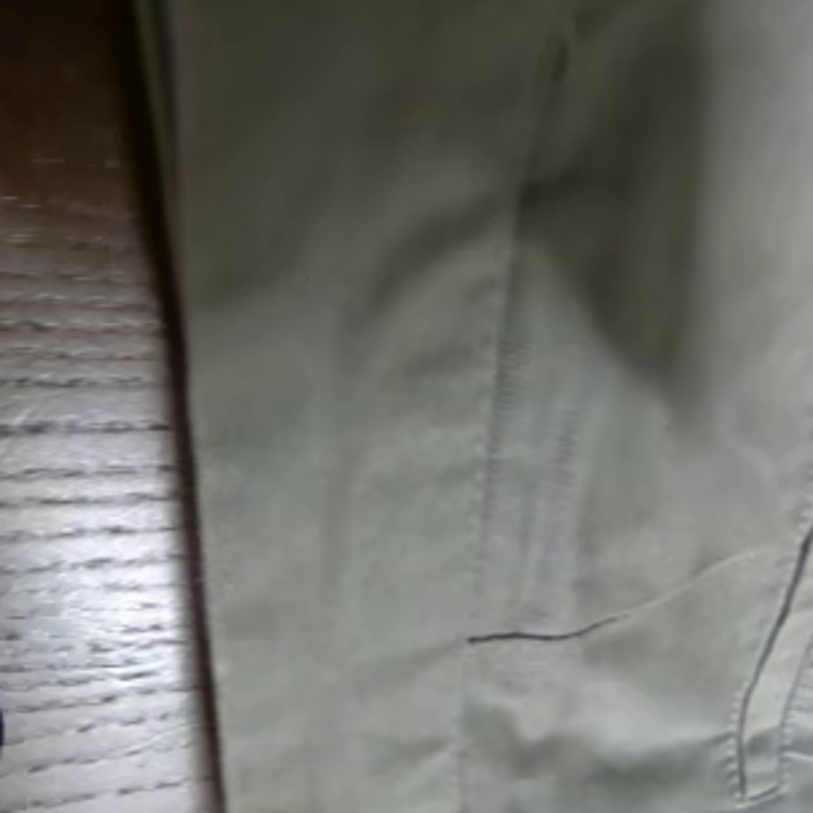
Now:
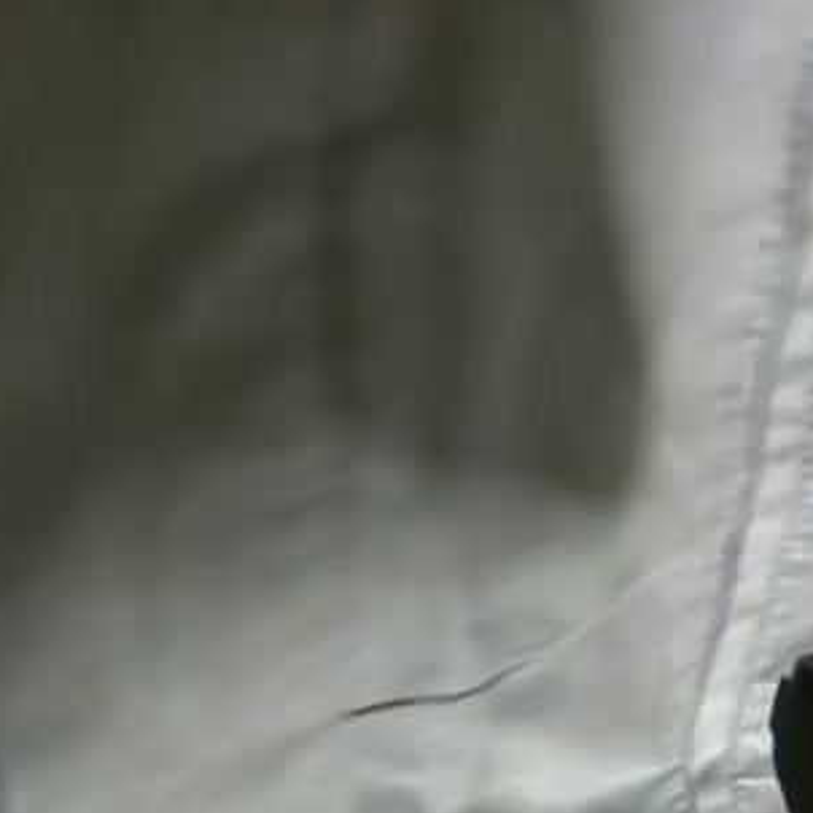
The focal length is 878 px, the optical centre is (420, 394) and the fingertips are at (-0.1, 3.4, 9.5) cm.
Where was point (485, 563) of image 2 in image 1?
[595, 533]
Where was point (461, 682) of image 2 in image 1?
[562, 626]
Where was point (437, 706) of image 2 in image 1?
[541, 643]
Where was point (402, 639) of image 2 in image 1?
[521, 584]
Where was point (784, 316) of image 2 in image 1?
out of view
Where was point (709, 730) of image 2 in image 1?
[763, 705]
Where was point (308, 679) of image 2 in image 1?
[444, 607]
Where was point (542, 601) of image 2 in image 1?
[637, 569]
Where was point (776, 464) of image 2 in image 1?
out of view
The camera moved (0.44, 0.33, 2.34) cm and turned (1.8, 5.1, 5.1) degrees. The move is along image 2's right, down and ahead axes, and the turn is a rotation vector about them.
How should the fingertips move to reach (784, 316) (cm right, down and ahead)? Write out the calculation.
Same point in image 1: out of view, so can't triangulate
Estimated depth ≈ 12.7 cm
Right of the camera = (x − centre x) × depth ÷ focal length = (784 − 420) × 12.7 ÷ 878 = 5.3 cm
Down from the camera = (y − centre y) × depth ÷ focal length = (316 − 394) × 12.7 ÷ 878 = -1.1 cm
Offset = (right, down, depth) − fingertips = (5.3, -1.1, 12.7) − (-0.1, 3.4, 9.5) = (5.4, -4.5, 3.2) cm
Between the fingers? no
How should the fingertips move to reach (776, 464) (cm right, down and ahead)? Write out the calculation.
Same point in image 1: out of view, so can't triangulate
Estimated depth ≈ 13.9 cm
Right of the camera = (x − centre x) × depth ÷ focal length = (776 − 420) × 13.9 ÷ 878 = 5.6 cm
Down from the camera = (y − centre y) × depth ÷ focal length = (464 − 394) × 13.9 ÷ 878 = 1.1 cm
Offset = (right, down, depth) − fingertips = (5.6, 1.1, 13.9) − (-0.1, 3.4, 9.5) = (5.7, -2.3, 4.4) cm
Between the fingers? no
